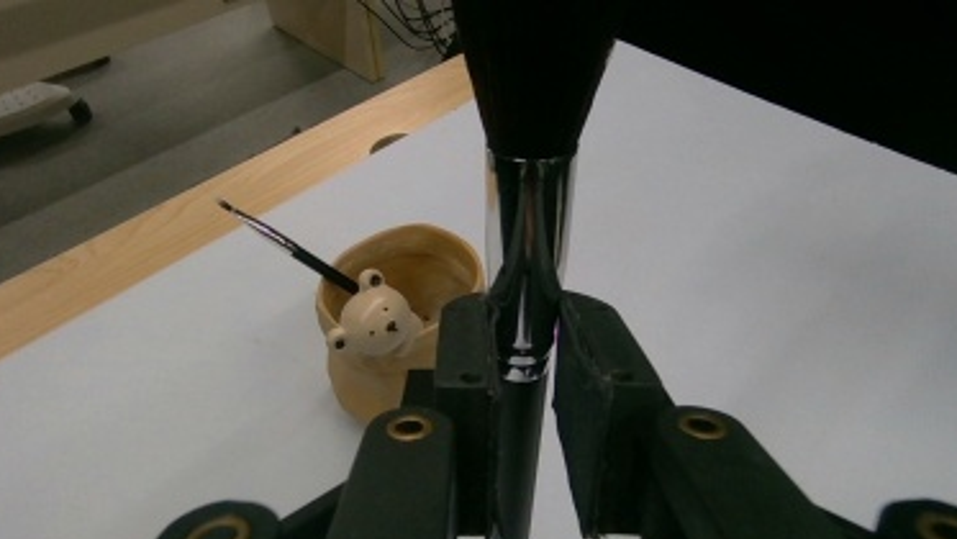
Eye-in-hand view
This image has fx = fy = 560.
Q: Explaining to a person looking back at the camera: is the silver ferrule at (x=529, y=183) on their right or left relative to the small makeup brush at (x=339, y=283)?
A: left
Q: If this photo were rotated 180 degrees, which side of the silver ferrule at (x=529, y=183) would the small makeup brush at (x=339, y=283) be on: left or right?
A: right
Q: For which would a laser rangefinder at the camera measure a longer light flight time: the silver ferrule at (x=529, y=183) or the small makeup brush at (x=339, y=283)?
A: the small makeup brush
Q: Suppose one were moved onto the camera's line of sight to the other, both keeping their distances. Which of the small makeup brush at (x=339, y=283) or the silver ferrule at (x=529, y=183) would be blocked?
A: the small makeup brush
